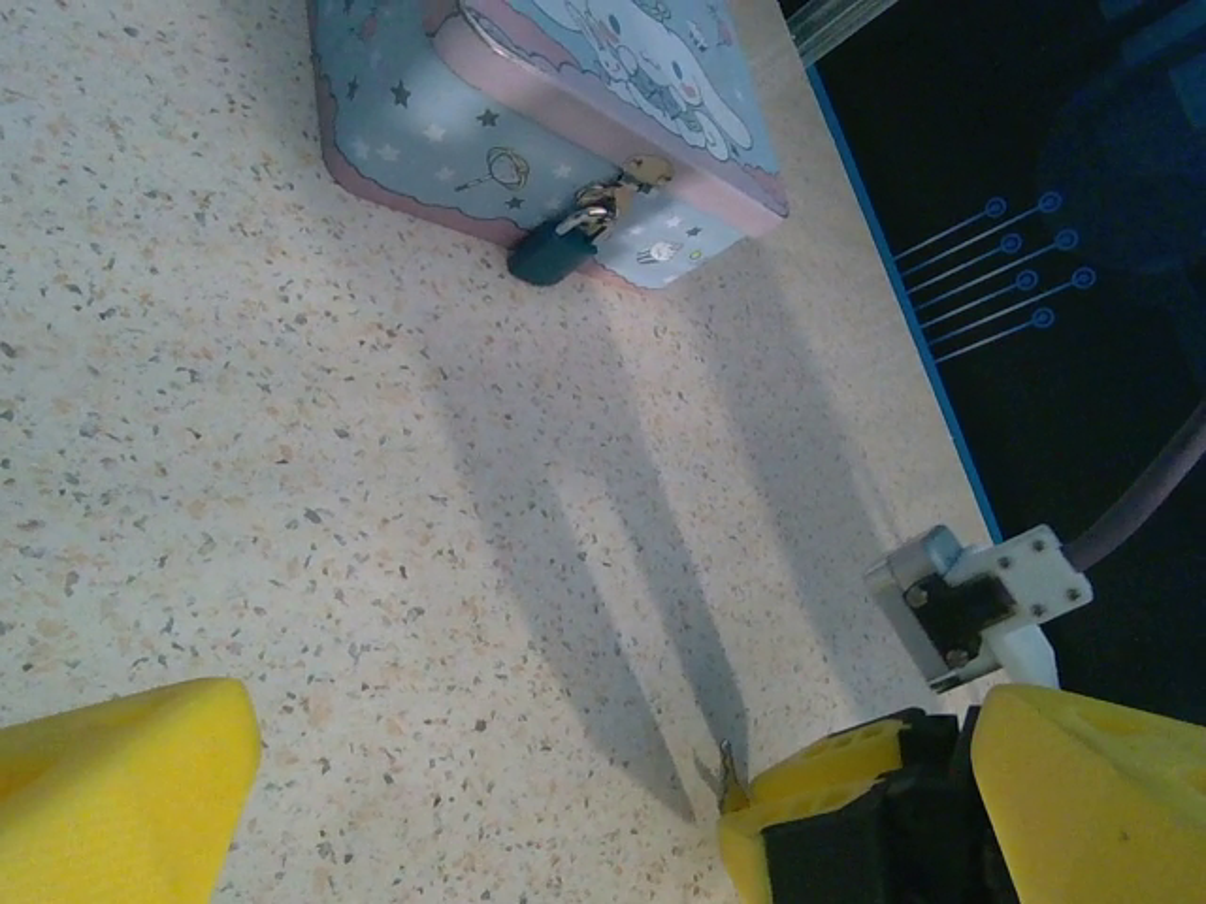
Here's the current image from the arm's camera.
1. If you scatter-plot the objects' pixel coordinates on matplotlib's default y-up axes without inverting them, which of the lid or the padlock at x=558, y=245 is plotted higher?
the padlock
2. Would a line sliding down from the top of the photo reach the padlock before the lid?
no
